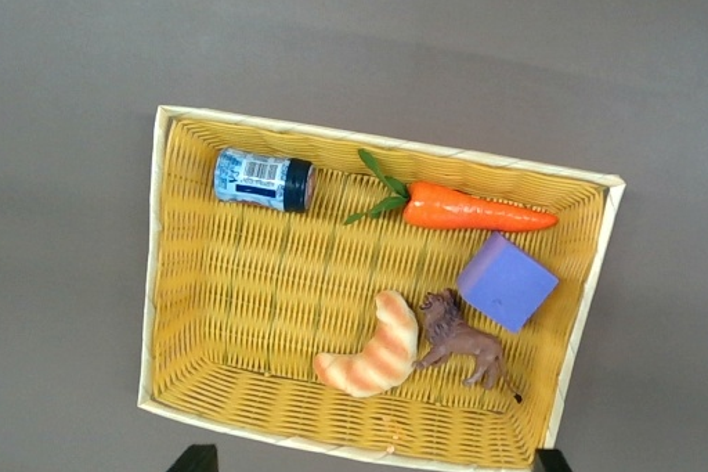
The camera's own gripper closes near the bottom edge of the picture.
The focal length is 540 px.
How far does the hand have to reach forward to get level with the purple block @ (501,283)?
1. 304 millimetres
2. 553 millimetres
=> 1. 304 millimetres
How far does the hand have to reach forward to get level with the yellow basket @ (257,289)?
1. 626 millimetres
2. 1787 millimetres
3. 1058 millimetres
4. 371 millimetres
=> 4. 371 millimetres
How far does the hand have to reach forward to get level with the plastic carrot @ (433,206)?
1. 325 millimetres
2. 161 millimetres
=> 1. 325 millimetres
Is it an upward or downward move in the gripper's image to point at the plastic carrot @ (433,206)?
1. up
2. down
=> 1. up
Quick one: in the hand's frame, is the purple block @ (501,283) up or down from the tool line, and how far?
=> 9 millimetres up
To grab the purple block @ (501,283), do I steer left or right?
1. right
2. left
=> 1. right
